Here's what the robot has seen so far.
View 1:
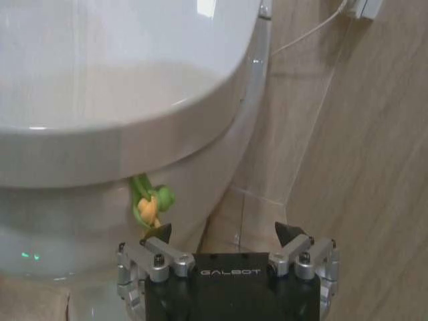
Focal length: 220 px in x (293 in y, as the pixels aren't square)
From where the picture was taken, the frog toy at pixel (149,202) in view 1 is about 7.7 inches away.
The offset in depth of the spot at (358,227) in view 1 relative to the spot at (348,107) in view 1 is -5.9 inches.
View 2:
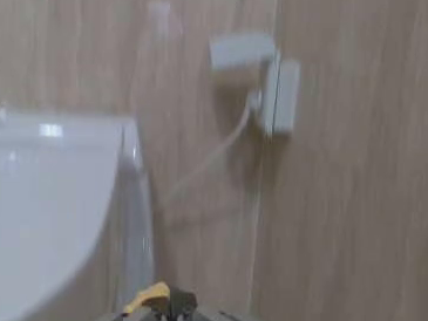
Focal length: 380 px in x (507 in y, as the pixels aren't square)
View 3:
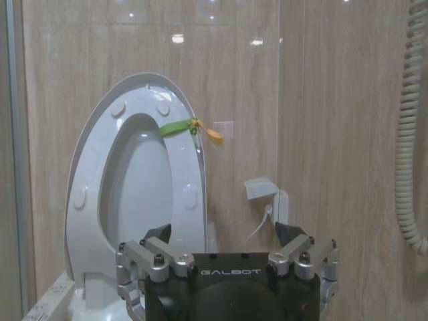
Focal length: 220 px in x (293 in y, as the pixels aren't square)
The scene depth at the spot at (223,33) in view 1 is 12.1 inches.
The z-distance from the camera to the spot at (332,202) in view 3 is 19.9 inches.
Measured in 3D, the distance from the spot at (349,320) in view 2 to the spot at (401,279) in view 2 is 4.2 inches.
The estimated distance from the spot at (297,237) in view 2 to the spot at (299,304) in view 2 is 3.2 inches.
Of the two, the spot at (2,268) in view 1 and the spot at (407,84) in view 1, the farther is the spot at (407,84) in view 1.
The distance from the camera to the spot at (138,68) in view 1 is 8.9 inches.
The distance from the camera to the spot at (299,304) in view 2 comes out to 24.8 inches.
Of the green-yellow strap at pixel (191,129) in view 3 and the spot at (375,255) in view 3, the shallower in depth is the spot at (375,255) in view 3.
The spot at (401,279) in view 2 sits 16.2 inches from the camera.
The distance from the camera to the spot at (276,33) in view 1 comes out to 28.6 inches.
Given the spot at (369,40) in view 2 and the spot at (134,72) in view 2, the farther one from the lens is the spot at (134,72) in view 2.
